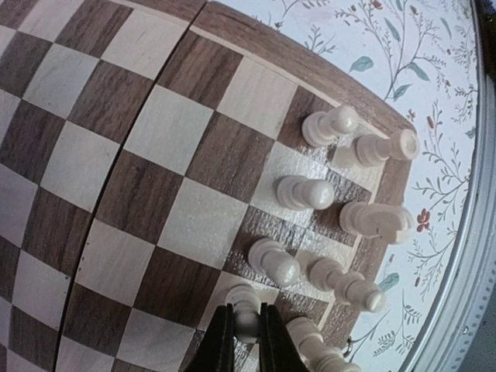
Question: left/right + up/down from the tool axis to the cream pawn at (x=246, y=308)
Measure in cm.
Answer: 0.0 to the left and 0.6 up

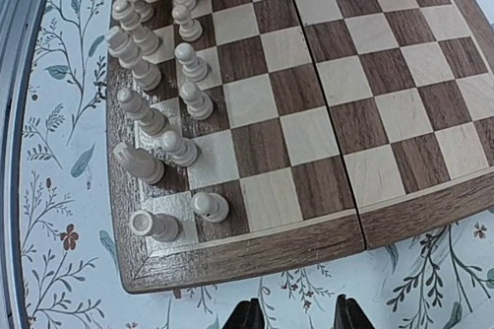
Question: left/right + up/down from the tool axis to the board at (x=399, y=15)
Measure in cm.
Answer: 7.5 to the right and 7.5 up

